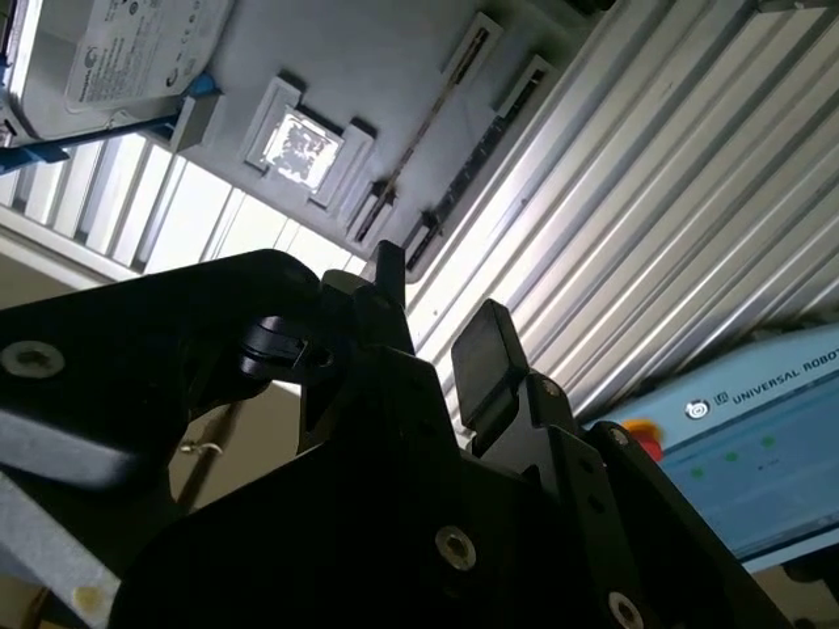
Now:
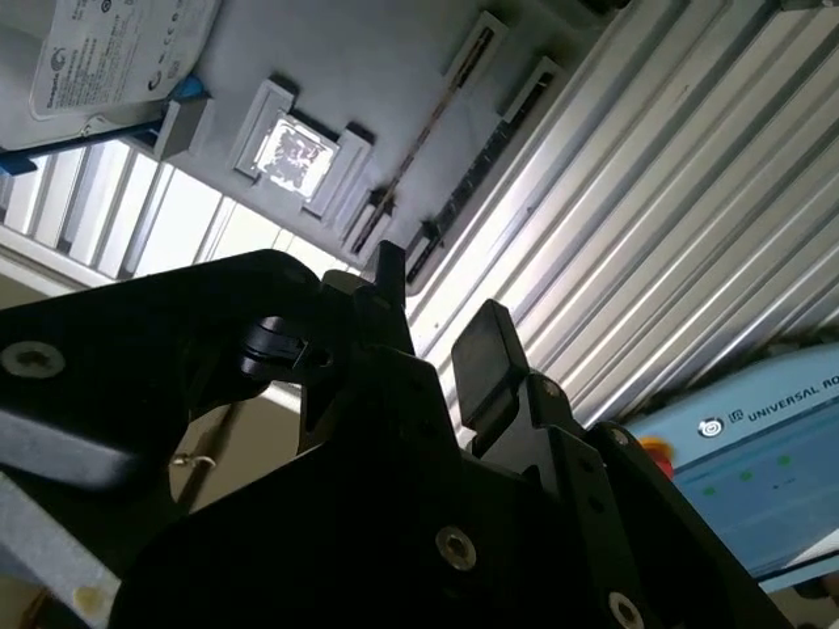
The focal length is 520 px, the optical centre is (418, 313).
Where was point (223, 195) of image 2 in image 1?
[233, 187]
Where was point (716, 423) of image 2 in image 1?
[702, 406]
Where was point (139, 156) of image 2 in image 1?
[155, 149]
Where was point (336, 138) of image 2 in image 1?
[340, 132]
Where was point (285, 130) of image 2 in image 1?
[292, 124]
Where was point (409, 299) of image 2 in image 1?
[409, 288]
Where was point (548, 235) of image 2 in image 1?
[542, 224]
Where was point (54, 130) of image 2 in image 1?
[84, 122]
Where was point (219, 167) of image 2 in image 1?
[230, 159]
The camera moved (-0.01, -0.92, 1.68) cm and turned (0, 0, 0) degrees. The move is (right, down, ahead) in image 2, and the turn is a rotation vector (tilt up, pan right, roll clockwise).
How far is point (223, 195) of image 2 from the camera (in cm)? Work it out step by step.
Same point in image 1: (233, 187)
Lens distortion: small
With the camera's turn undone = (233, 187) rotated by (0, 0, 0) degrees = (233, 187)
Parallax in x = 233 - 223 = 10 px
Pixels from centre = 233 - 418 = -185 px
Depth = (focal length * move right - pixels from centre * move ahead) / parallax = (520 * (-0.01) - (-185) * 1.68) / 10 = (-5.2 - (-310.8)) / 10 = 305.6 / 10 = 30.6 cm
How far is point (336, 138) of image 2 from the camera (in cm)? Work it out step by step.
Same point in image 1: (340, 132)
Lens distortion: small
With the camera's turn undone = (340, 132) rotated by (0, 0, 0) degrees = (340, 132)
Parallax in y = 132 - 138 = -6 px, too small to triangulate
Estimated depth ≈ 28.9 cm
